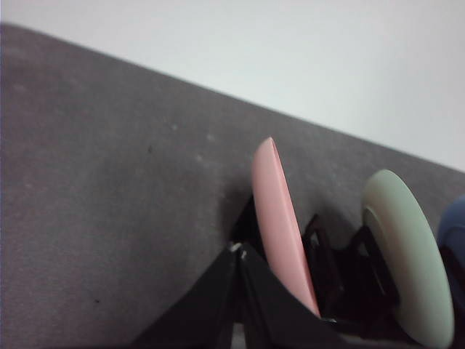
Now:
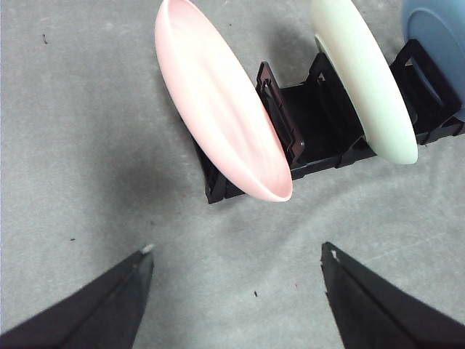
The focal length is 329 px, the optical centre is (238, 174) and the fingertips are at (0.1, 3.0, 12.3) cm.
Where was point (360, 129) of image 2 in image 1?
[396, 300]
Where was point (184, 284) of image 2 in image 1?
out of view
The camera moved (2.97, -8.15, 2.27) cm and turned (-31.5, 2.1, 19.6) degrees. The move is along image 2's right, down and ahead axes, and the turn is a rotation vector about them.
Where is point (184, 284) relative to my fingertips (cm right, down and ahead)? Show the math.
In image 1: out of view, so can't triangulate
Estimated depth ≈ 31.5 cm
Right of the camera = (x - centre x) × depth / focal length = (184 - 238) × 31.5 / 329 = -5.2 cm
Down from the camera = (y - centre y) × depth / focal length = (284 - 174) × 31.5 / 329 = 10.5 cm
From the fingertips = (right, down, depth) - fingertips = (-5.2, 10.5, 31.5) - (0.1, 3.0, 12.3) = (-5.3, 7.5, 19.2) cm
Between the fingers? no
